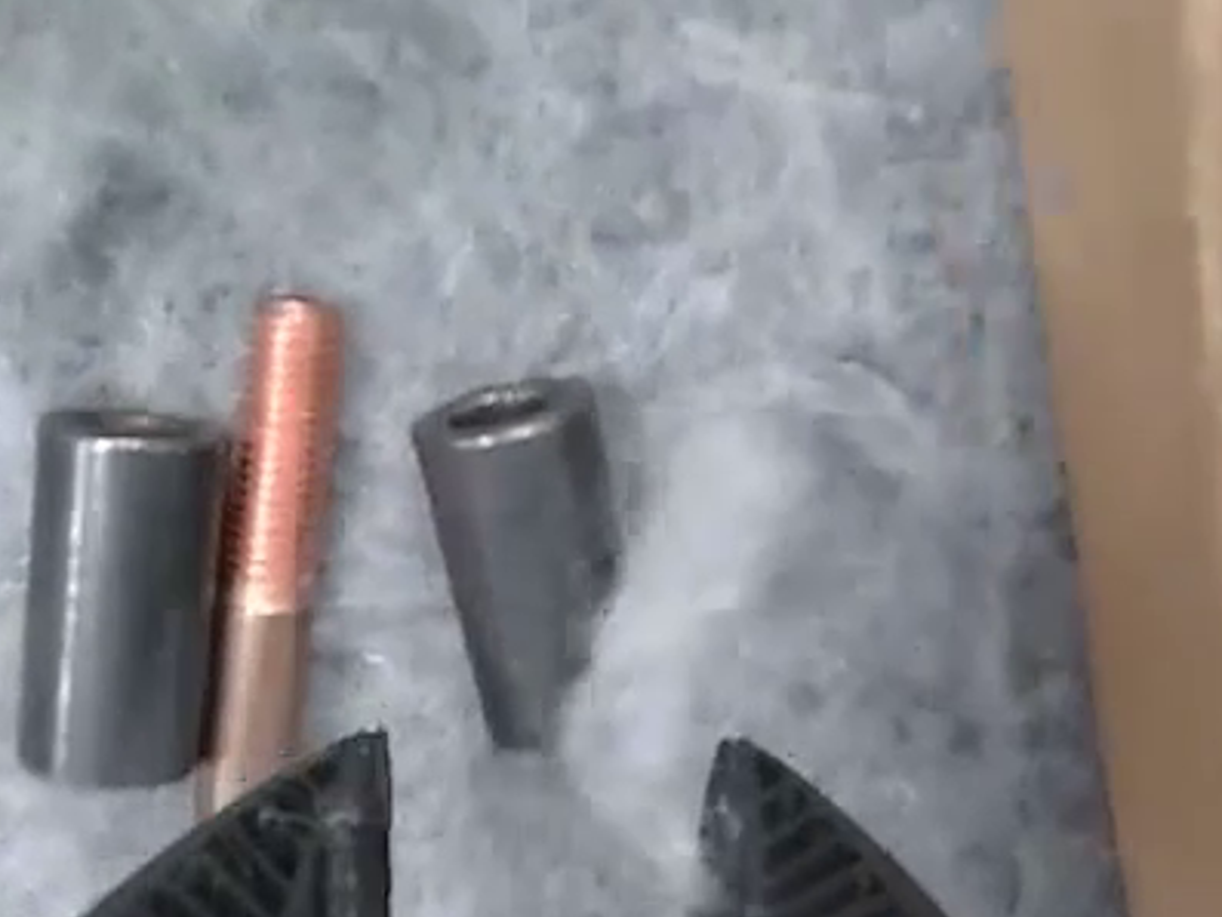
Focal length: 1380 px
- Estimate the camera's range to the bolt at (269, 512).
- approx. 14.3 cm
- Find the true width of the sleeve at (521, 555).
- approx. 1.8 cm
- Range to the sleeve at (521, 555)?
- approx. 14.3 cm
- How long is the sleeve at (521, 555) at its longest point?
- approx. 3.4 cm
